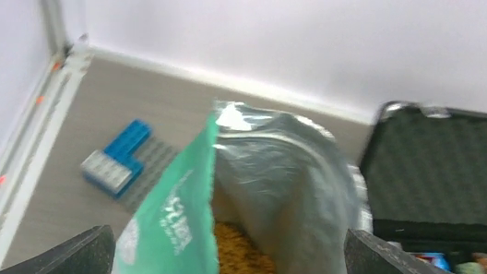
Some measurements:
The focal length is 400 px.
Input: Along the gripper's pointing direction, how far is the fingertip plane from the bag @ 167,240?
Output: 7.0 cm
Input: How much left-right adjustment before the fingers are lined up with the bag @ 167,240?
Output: Left 4.4 cm
